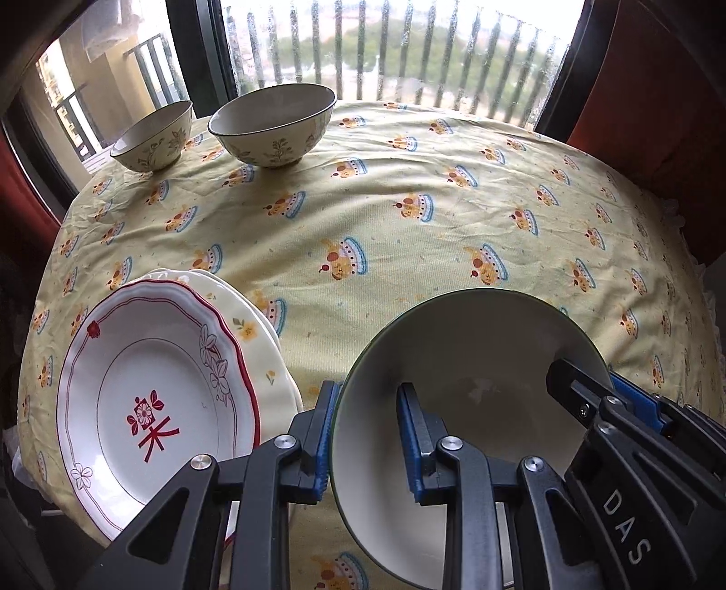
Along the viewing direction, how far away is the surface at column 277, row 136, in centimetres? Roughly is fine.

18

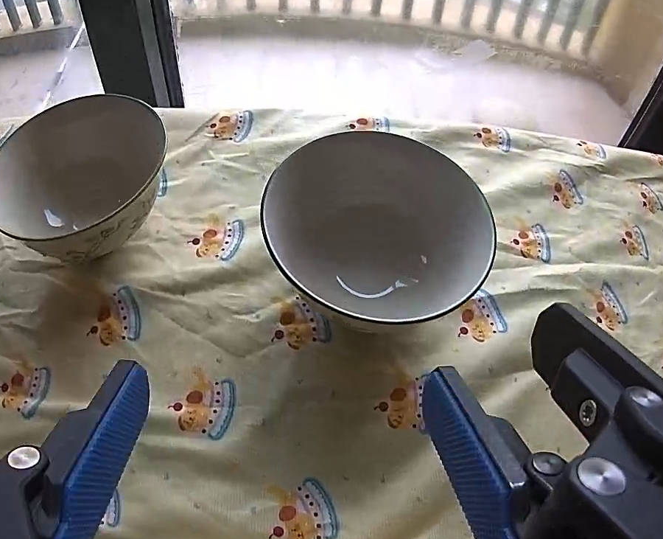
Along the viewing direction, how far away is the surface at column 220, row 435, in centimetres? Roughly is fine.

23

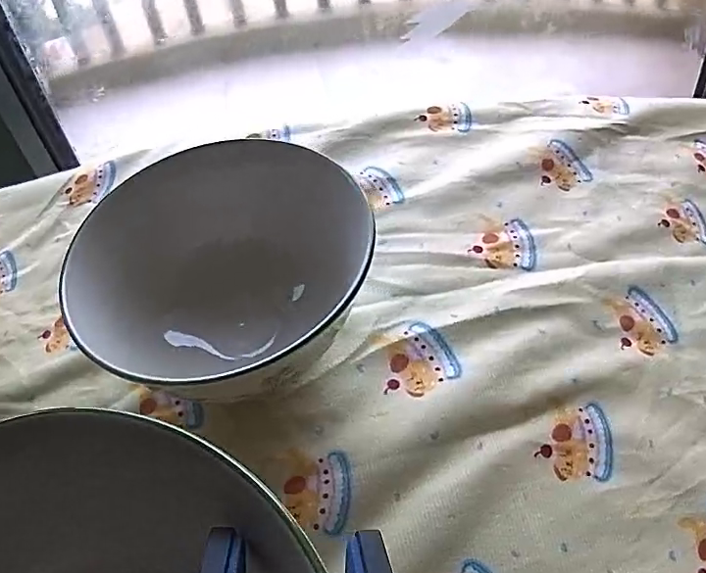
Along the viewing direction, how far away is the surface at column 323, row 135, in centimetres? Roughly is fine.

37

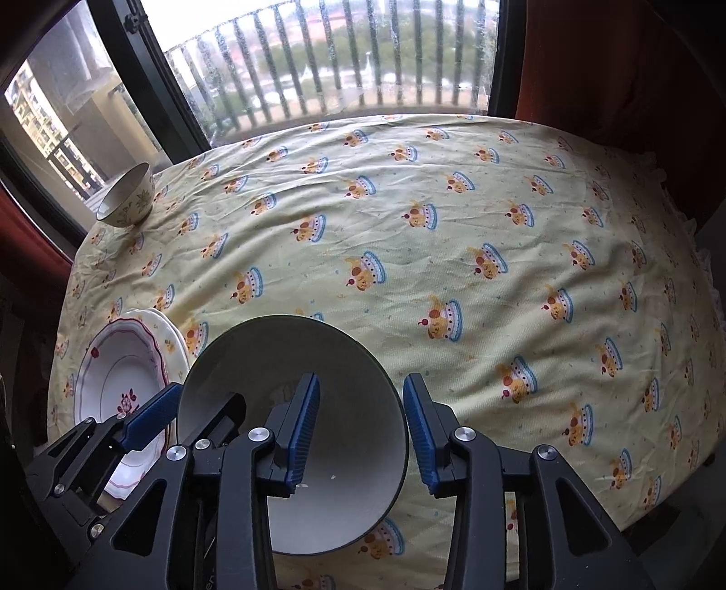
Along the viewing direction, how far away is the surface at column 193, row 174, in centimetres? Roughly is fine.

38

